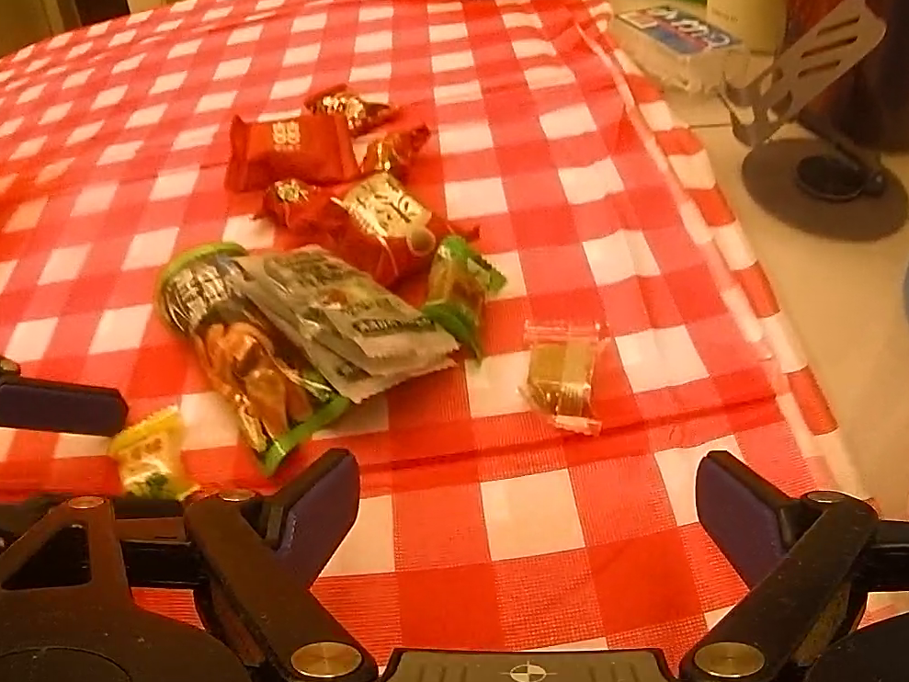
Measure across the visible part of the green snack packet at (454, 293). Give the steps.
Real size ~ 2.3 cm
Edges: (427, 284), (485, 303)
Size in pixels = sqrt((485 - 427)**2 + (303 - 284)**2) = 61 px
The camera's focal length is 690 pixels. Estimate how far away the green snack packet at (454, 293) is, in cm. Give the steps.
Distance from the camera = focal length * real size / size in pixels = 690 * 2.3 / 61 = 26.0 cm
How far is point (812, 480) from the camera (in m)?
0.200
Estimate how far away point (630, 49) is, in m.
0.412
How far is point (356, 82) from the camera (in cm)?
42.5
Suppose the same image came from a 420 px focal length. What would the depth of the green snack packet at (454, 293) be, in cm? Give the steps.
Distance from the camera = focal length * real size / size in pixels = 420 * 2.3 / 61 = 15.8 cm
